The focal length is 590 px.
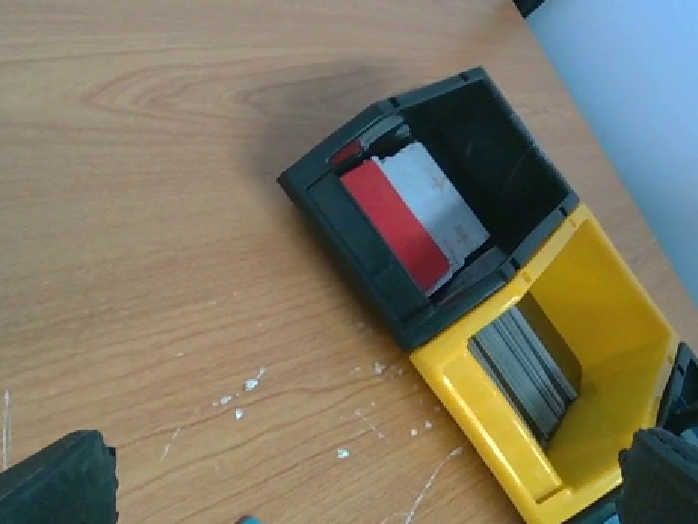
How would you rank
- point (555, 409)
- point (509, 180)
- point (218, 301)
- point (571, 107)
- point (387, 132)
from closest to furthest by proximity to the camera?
point (218, 301)
point (387, 132)
point (555, 409)
point (509, 180)
point (571, 107)

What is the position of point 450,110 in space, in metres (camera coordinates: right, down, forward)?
(0.075, -0.112, 0.434)

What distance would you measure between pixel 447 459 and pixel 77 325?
21.2 cm

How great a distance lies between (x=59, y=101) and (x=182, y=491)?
0.643 ft

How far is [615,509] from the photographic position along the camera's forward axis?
33.4cm

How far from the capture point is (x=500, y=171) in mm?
432

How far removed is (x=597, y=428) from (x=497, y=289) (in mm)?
122

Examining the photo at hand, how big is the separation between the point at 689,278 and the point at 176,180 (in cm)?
63.6

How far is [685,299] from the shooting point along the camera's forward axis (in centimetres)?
64.8

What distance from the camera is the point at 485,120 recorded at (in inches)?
16.58

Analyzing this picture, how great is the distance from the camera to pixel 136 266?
278 mm

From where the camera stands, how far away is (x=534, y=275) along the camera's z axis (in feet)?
1.094

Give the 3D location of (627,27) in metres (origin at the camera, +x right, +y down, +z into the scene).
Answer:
(0.339, -0.285, 0.704)

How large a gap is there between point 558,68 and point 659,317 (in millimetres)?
468

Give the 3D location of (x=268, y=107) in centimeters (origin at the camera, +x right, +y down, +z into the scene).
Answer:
(-5.2, -10.0, 38.3)

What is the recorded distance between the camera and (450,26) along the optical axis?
0.604 meters

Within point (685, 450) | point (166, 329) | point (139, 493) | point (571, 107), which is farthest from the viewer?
point (571, 107)

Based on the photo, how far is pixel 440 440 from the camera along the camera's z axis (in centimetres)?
34.2

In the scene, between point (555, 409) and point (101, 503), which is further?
point (555, 409)

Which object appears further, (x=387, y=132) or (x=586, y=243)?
(x=586, y=243)

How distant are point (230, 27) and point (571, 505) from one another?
1.183 feet

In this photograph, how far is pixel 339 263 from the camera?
1.100 ft

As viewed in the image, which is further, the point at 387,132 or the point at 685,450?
the point at 387,132
